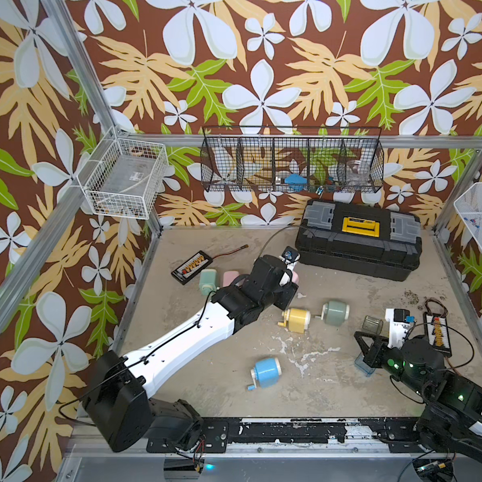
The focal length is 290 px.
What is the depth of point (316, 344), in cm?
91.8
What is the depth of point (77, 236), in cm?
78.4
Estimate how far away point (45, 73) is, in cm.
68.1
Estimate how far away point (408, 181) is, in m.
1.095
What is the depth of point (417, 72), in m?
0.808
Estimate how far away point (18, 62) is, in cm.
60.6
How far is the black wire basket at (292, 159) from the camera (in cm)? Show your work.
Actual size ≈ 20.8 cm
Opposite edges: (291, 191), (292, 127)
Apparent size = √((292 - 291)² + (191 - 127)²) = 64 px
Distance = focal length × actual size / apparent size = 290 × 20.8 / 64 = 94.2 cm
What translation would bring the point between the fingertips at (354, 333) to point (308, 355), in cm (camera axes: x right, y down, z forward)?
-10.8, 10.1, 13.7
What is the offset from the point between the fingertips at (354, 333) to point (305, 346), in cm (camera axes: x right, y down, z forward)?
-11.6, 7.8, 15.5
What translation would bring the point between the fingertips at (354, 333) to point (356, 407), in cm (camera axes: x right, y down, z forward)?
1.8, 21.5, 5.3
